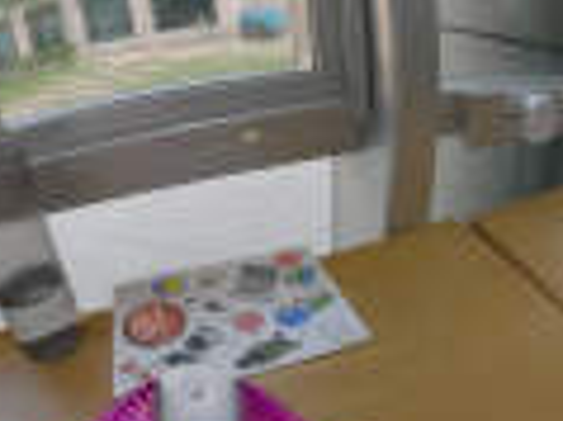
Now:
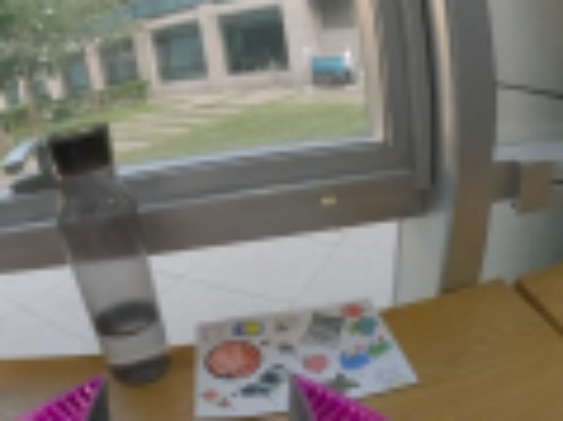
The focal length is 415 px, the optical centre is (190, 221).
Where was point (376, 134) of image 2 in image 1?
[303, 64]
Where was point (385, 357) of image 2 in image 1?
[330, 310]
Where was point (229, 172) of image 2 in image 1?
[137, 112]
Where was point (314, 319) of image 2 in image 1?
[244, 271]
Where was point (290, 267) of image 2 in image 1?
[226, 219]
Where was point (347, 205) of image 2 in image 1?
[274, 141]
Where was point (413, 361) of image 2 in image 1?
[363, 314]
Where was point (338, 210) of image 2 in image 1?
[264, 147]
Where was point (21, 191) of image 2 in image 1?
out of view
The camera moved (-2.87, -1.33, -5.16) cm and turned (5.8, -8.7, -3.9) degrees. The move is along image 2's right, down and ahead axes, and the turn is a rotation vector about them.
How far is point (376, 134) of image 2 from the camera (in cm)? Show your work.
In image 1: (303, 64)
Lens distortion: too large to triangulate
Depth by eye ≈ 47.7 cm
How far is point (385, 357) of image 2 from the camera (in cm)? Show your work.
In image 1: (330, 310)
Lens distortion: too large to triangulate
Depth by eye ≈ 37.1 cm
